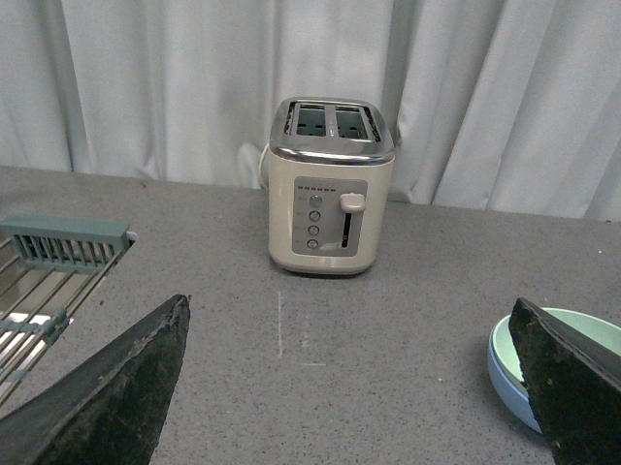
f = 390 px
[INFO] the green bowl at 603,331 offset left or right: right: 29 cm
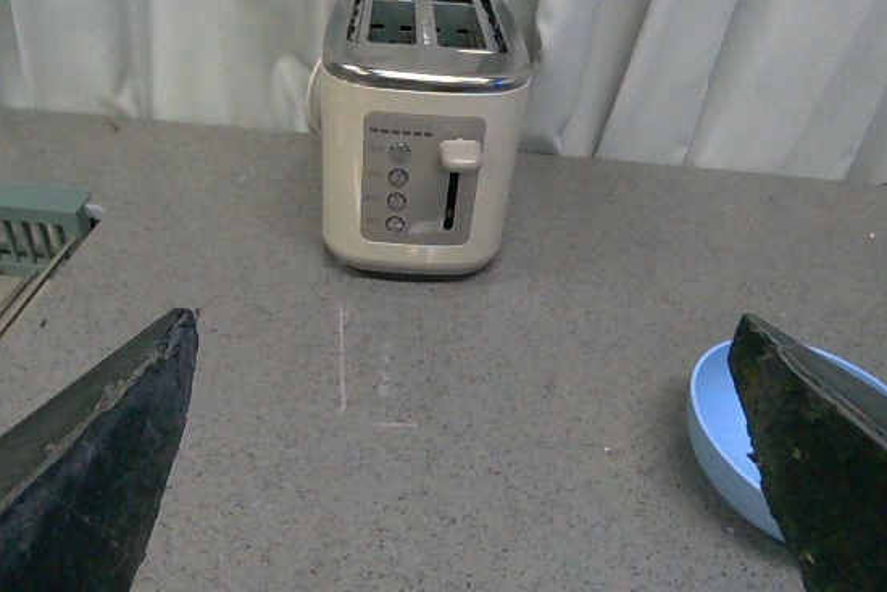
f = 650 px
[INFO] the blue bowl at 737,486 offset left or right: right: 17 cm
